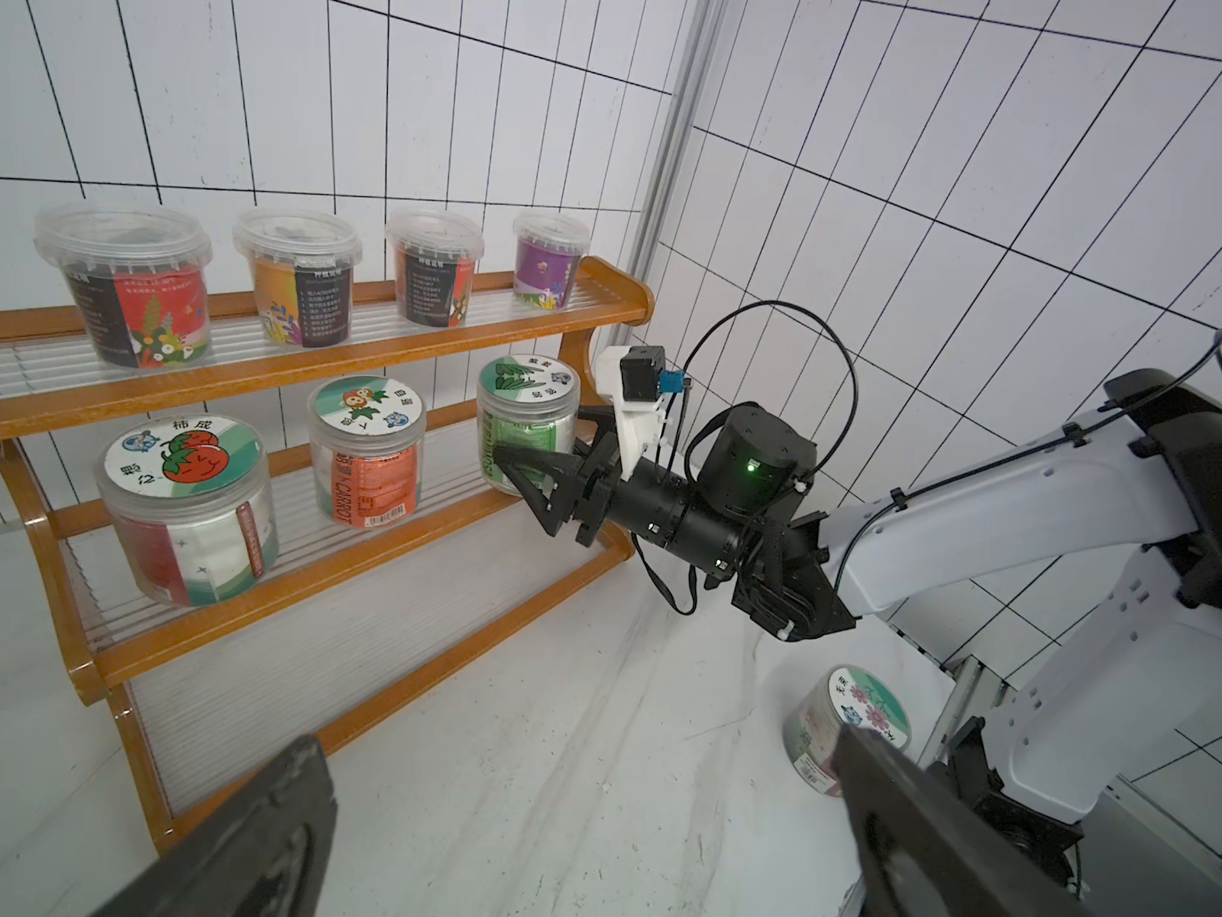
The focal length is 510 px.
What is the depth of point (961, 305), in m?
0.61
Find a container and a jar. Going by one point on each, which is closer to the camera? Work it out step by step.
Container: at (132, 256), depth ≈ 24.3 cm
Jar: at (366, 412), depth ≈ 37.1 cm
Comparison: 24.3 < 37.1
Answer: container
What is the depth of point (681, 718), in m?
0.52
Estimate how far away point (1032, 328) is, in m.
0.57
